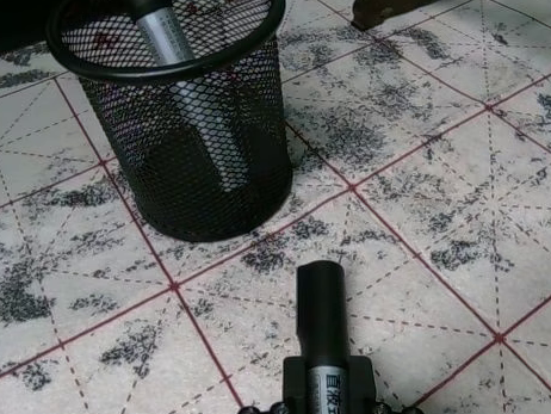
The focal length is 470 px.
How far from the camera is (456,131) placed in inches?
10.23

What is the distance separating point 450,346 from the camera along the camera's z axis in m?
0.183

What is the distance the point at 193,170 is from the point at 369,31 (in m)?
0.205

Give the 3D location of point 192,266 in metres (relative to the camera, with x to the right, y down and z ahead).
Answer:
(-0.038, 0.028, 0.220)

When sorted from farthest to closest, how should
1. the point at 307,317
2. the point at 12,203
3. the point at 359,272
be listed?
the point at 12,203 > the point at 359,272 > the point at 307,317

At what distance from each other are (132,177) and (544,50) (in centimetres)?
27.2

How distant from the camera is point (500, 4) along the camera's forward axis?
342 millimetres

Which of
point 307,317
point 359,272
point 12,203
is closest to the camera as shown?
point 307,317

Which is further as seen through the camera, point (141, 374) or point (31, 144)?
point (31, 144)

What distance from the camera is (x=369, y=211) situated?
23.0 centimetres

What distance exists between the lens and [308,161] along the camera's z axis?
0.840 feet

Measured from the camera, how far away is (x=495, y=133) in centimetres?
25.6

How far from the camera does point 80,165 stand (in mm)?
271

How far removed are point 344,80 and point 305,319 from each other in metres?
0.183

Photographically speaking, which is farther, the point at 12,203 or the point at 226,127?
the point at 12,203

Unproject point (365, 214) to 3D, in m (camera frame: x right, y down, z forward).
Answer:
(0.045, 0.004, 0.230)

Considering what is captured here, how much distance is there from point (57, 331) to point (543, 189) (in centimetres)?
23.7

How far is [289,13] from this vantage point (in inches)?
14.13

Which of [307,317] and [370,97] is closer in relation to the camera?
[307,317]

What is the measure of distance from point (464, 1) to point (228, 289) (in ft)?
0.944

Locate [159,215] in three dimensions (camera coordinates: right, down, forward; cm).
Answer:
(-5.4, 0.4, 22.2)

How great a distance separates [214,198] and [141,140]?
4.1cm

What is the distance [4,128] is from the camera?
0.298m
